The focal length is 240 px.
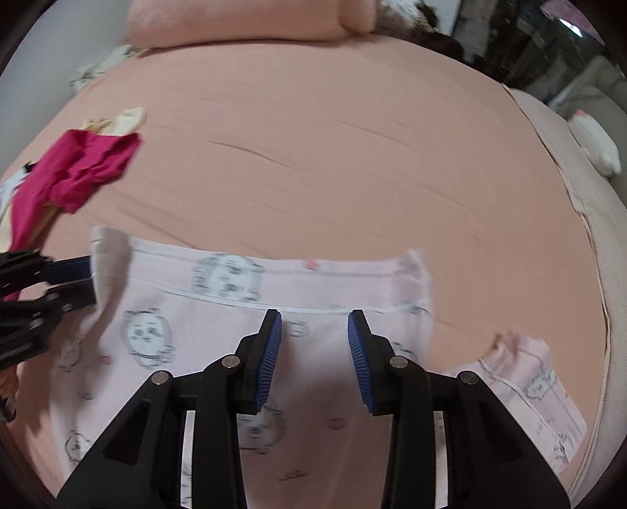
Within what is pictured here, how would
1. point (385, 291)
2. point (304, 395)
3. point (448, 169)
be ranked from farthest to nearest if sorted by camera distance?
point (448, 169) → point (385, 291) → point (304, 395)

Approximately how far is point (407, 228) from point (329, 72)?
36.9 centimetres

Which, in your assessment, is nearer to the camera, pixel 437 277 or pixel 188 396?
pixel 188 396

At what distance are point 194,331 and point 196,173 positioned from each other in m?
0.161

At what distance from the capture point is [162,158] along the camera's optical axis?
23.4 centimetres

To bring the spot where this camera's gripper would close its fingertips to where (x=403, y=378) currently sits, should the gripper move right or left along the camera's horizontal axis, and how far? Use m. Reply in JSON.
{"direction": "right", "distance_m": 0.030}

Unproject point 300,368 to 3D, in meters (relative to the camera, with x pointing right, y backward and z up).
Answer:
(-0.006, -0.138, -0.069)

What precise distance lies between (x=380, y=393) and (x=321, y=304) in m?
0.095

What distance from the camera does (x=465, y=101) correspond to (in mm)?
375

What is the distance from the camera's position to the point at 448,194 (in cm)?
22.4

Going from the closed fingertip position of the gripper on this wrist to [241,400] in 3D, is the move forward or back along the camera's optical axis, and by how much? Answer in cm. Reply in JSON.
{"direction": "back", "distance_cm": 6.4}

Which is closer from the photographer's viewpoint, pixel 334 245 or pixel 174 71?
pixel 334 245

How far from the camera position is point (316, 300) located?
0.161 meters

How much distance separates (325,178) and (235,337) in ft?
0.523

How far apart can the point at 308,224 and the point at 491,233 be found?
0.194m

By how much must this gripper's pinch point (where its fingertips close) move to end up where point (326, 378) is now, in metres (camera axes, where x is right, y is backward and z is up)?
(0.009, -0.007, -0.039)

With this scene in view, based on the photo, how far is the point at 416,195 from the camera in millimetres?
218

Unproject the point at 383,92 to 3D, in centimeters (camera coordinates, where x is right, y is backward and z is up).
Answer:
(12.4, -33.1, 28.0)

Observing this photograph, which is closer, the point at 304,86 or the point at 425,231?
the point at 425,231

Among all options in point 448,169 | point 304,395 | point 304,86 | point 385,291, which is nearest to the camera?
point 304,395

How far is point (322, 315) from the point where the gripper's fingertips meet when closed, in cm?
2.8

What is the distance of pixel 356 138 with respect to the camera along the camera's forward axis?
0.837 feet

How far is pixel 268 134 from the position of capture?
25.2cm

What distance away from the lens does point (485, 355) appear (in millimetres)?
147

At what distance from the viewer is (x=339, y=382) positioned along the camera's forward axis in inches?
5.31

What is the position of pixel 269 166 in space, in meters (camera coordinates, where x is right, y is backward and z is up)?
(-0.040, -0.225, 0.088)

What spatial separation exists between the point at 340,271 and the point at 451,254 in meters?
0.105
